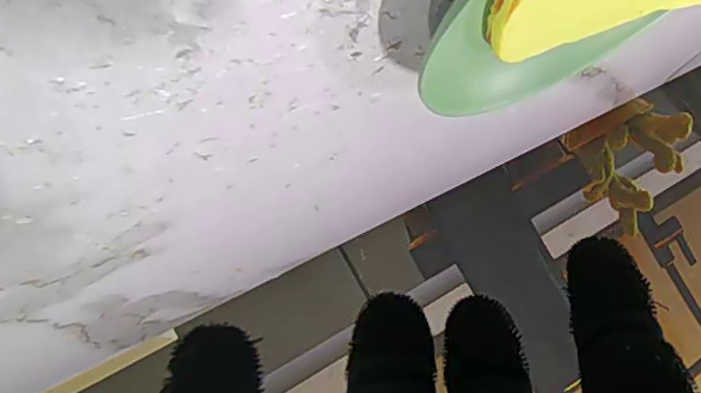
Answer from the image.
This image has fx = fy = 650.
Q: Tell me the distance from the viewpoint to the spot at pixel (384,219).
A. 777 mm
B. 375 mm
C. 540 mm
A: C
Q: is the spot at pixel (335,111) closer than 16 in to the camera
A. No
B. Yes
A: B
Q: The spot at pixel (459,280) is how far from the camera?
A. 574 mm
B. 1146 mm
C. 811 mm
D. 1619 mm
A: A
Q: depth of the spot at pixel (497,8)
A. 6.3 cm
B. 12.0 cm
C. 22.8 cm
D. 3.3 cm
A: C
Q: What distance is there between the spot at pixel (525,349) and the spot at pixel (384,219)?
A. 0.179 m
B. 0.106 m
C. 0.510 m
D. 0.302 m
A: A
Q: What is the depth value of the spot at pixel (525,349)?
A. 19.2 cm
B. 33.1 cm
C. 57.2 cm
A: C
